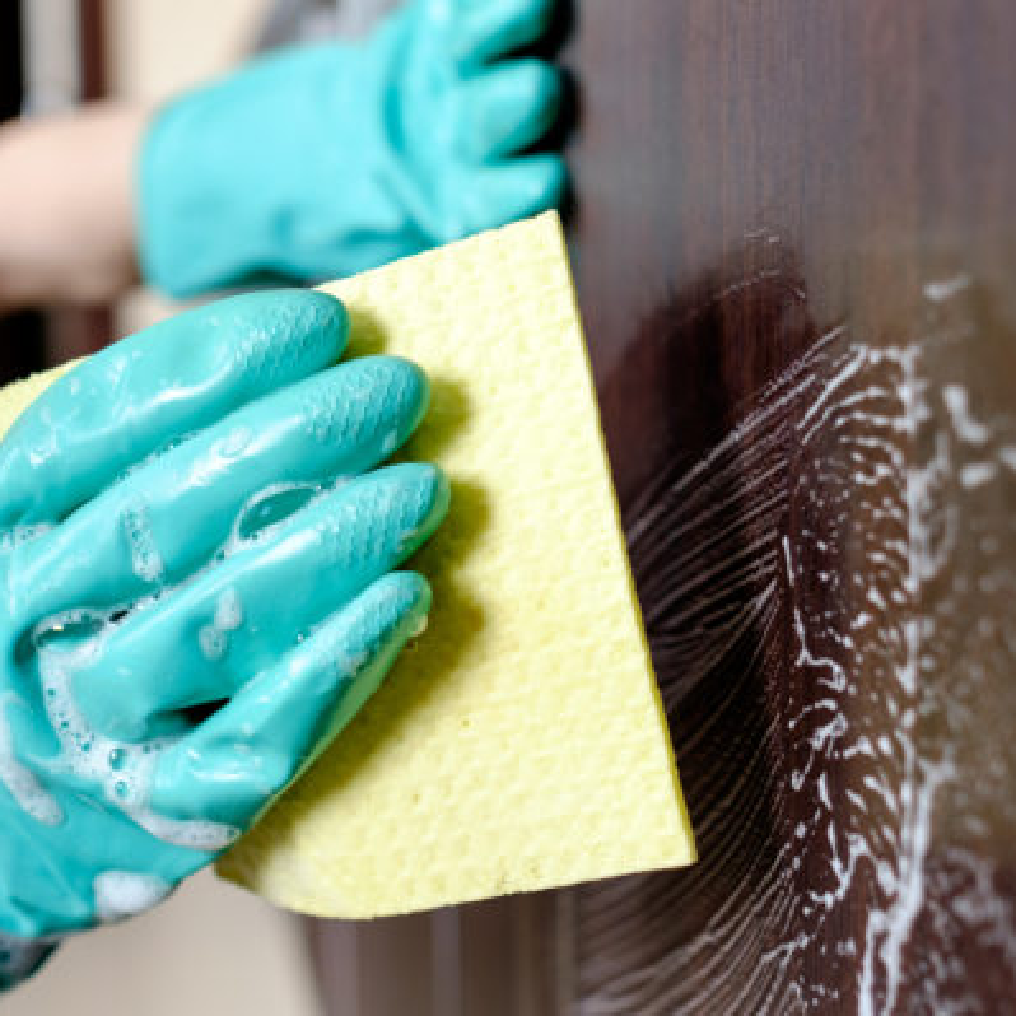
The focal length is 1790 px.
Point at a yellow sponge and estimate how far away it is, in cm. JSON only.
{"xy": [500, 632], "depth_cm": 43.0}
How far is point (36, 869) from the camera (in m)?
0.48
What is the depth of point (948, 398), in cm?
36.6
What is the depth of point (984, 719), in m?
0.36
